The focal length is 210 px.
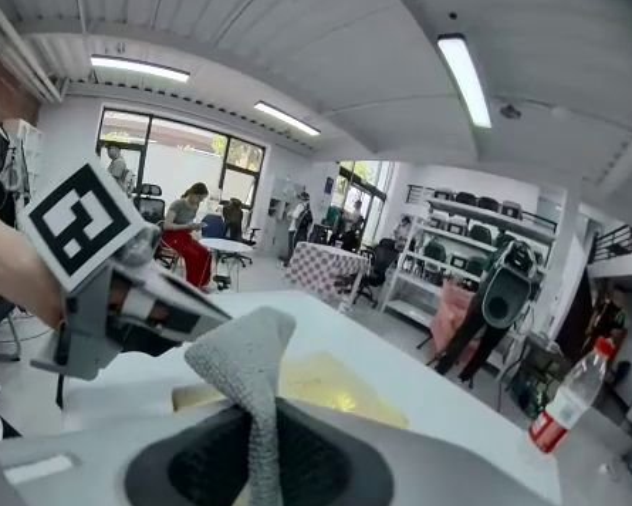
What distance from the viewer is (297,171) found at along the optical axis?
17.576 feet

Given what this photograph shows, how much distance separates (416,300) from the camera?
427.6 cm

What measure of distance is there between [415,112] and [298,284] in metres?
2.88

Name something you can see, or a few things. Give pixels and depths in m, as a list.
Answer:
- cloth (252, 357): 0.088 m
- book (335, 391): 0.225 m

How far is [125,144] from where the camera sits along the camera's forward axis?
2865 mm

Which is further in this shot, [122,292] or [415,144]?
[415,144]

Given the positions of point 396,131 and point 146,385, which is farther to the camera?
point 396,131

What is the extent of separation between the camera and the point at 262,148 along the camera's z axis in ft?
16.00

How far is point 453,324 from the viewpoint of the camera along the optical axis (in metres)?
1.94

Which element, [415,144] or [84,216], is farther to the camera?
[415,144]

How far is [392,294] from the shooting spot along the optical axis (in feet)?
12.11

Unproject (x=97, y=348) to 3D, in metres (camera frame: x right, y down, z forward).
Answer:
(-0.170, 0.071, 0.101)

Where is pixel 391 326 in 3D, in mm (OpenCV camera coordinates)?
(1125, 1022, 3008)

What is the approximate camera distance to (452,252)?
10.411 feet

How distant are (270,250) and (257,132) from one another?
271.7 cm

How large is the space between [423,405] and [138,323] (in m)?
0.44

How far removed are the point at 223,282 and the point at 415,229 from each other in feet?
9.62

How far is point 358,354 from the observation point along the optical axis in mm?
423
